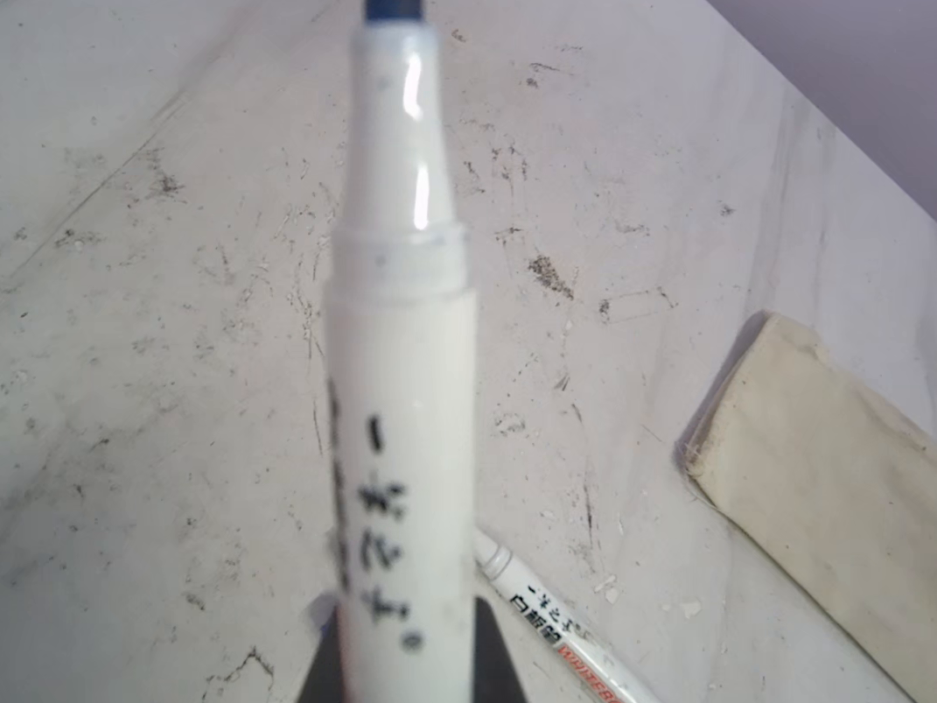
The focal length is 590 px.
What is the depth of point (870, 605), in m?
0.26
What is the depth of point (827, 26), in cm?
50.6
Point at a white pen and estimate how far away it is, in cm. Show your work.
Position in the image: (398, 291)
Edge pixels: (329, 378), (474, 378)
Size in pixels = 474 − 329 = 145 px
Real size ≈ 1.4 cm
Distance from the camera = focal length × real size / size in pixels = 590 × 1.4 / 145 = 5.7 cm
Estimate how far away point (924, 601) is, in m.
0.27
